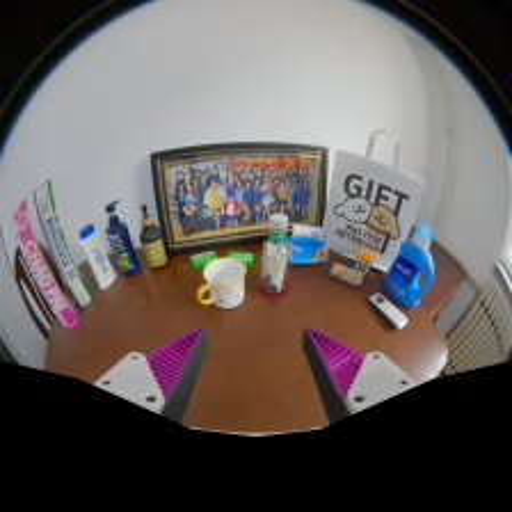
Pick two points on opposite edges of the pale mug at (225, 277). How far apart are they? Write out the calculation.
Physical size ≈ 11.6 cm
Endpoints: (225, 259), (225, 307)
Size in pixels = 307 − 259 = 48 px
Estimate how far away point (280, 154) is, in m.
0.609
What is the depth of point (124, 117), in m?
0.401
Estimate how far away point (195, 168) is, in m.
0.555
